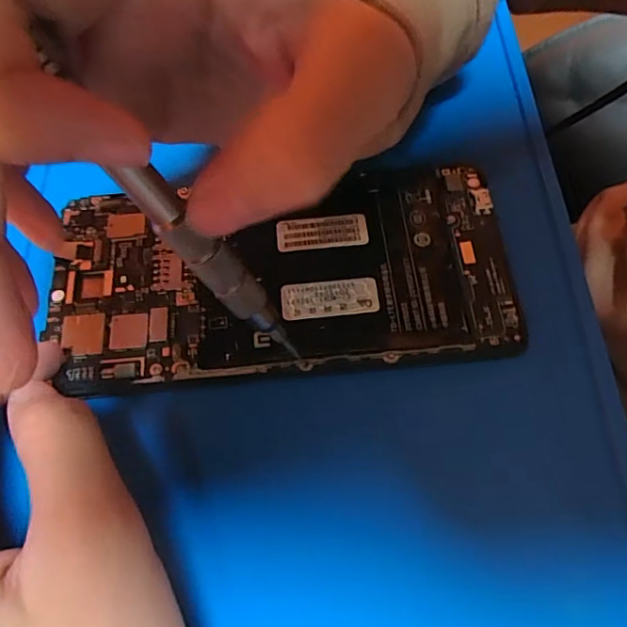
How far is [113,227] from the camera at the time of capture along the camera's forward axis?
0.606ft

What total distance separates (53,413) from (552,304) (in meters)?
0.14

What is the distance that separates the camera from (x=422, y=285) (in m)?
0.17

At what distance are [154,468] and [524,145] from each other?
16.6cm

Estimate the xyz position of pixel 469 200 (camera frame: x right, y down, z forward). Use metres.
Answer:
(0.053, -0.039, 0.186)

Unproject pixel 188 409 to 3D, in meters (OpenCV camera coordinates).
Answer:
(-0.038, 0.029, 0.165)

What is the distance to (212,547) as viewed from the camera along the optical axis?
14.7cm

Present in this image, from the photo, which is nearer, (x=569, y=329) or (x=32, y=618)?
(x=32, y=618)

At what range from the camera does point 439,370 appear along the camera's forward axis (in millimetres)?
164

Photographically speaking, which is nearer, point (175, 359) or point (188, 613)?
point (188, 613)

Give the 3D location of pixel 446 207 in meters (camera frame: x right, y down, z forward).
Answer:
(0.045, -0.036, 0.186)

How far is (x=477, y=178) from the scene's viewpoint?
19.0 cm

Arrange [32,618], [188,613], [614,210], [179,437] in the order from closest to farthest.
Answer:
[32,618]
[188,613]
[179,437]
[614,210]

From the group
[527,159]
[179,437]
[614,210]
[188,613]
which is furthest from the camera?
[614,210]

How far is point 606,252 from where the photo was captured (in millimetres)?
365

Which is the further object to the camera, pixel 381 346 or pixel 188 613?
pixel 381 346

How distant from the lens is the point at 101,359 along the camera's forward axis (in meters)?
0.16

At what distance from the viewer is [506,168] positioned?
19.4cm

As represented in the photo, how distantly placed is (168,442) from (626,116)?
0.50 metres

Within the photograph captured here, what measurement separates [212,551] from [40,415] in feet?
0.19

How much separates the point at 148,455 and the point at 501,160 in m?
0.15

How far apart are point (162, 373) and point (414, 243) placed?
0.09 meters

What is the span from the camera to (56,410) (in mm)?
125
